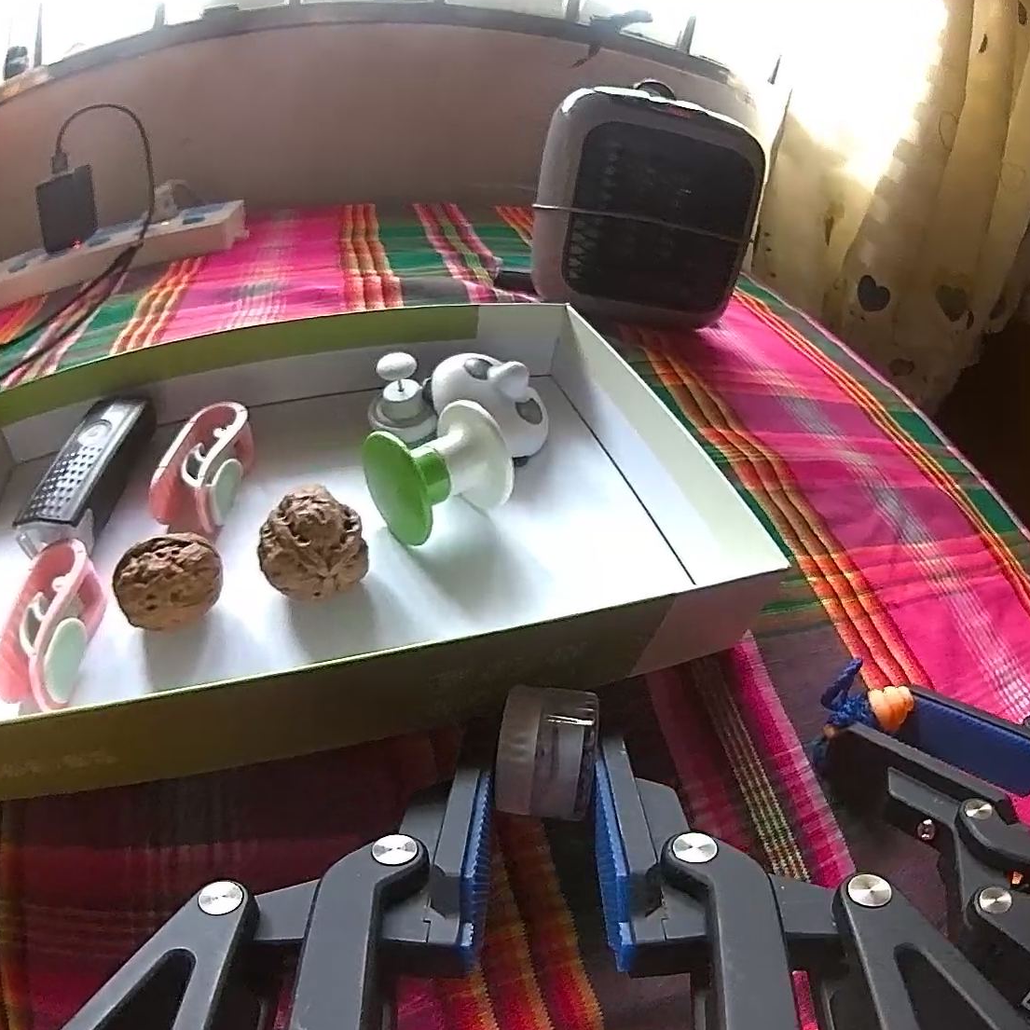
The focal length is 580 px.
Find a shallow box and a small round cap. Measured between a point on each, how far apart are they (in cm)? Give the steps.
Shallow box: at (588, 644), depth ≈ 12.0 cm
Small round cap: at (546, 751), depth ≈ 10.6 cm
Offset in the image plane ≈ 2.1 cm
Depth offset = 12.0 − 10.6 = 1.4 cm
Total distance = √(offset in the image plane² + depth offset²) = √(2.1² + 1.4²) = 2.5 cm
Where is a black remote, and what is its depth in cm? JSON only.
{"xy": [87, 460], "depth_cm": 13.1}
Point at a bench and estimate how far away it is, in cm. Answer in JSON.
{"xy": [868, 481], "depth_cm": 23.5}
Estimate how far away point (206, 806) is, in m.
0.106
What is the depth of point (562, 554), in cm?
16.9
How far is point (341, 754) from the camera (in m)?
0.120
